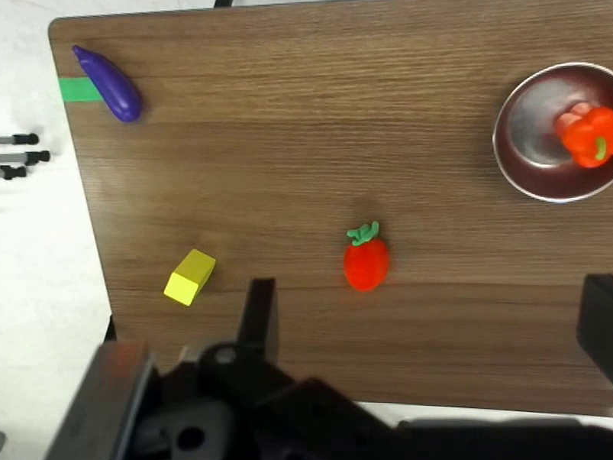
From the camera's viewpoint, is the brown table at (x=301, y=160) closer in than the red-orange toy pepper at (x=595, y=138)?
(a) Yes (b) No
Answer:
(b) No
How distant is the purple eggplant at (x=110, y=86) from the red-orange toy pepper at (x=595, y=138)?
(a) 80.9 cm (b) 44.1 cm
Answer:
(b) 44.1 cm
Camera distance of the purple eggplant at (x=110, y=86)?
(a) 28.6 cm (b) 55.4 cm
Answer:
(b) 55.4 cm
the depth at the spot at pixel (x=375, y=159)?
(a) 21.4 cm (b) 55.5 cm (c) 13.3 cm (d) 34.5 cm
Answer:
(b) 55.5 cm
